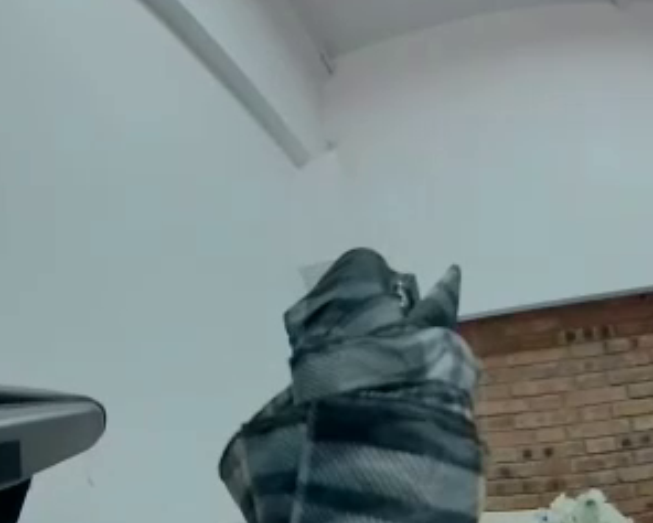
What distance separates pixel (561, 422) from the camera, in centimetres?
92

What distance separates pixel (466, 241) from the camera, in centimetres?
120

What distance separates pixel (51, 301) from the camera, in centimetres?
45

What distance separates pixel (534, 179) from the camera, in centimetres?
118

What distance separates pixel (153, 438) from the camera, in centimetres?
52

